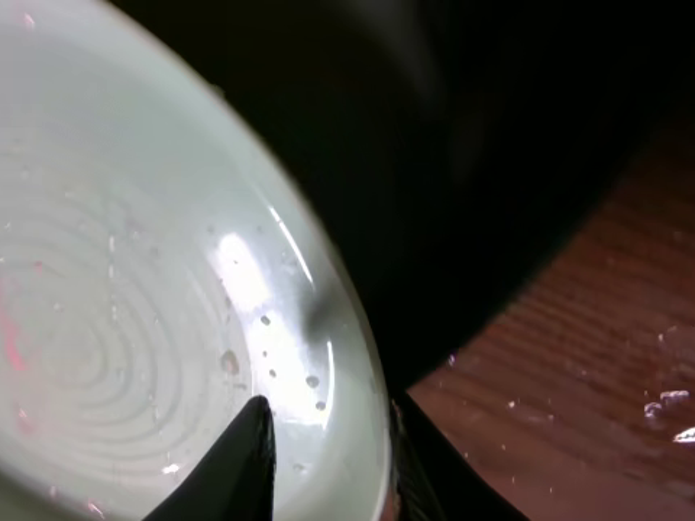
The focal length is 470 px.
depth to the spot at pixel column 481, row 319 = 0.12 m.
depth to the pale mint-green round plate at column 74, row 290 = 0.11 m.
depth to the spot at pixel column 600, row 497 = 0.16 m.
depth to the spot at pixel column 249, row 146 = 0.09 m.
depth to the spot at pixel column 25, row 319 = 0.12 m.
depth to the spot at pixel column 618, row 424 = 0.14 m.
